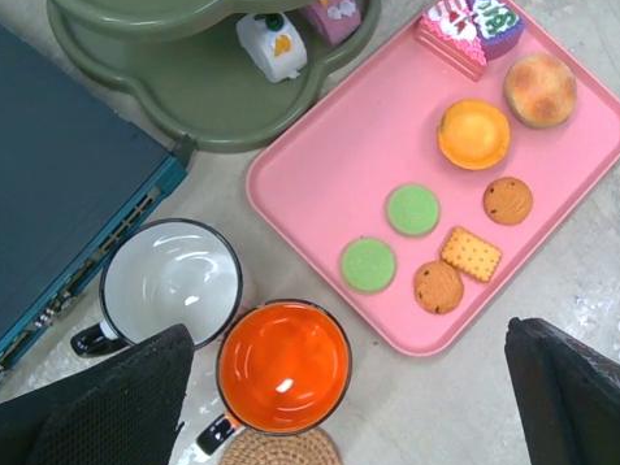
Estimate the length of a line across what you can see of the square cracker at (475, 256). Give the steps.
Real size: about 4.8 cm
Edges: (446, 240), (495, 268)
Apparent size = sqrt((495 - 446)^2 + (268 - 240)^2) = 56 px
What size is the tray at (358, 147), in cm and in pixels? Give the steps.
Real size: about 30.5 cm
Edges: (326, 278), (558, 44)
Apparent size = sqrt((558 - 326)^2 + (278 - 44)^2) = 330 px
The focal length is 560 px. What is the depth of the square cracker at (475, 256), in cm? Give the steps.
Distance = focal length * real size / apparent size = 560 * 4.8 / 56 = 48.0 cm
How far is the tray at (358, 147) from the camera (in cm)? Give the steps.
Distance = focal length * real size / apparent size = 560 * 30.5 / 330 = 51.8 cm
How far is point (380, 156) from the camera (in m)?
0.486
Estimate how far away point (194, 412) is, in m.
0.431
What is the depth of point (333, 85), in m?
0.497
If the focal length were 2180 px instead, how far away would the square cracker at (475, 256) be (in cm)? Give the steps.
Distance = focal length * real size / apparent size = 2180 * 4.8 / 56 = 186.9 cm
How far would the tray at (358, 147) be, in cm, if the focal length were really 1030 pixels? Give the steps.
Distance = focal length * real size / apparent size = 1030 * 30.5 / 330 = 95.2 cm
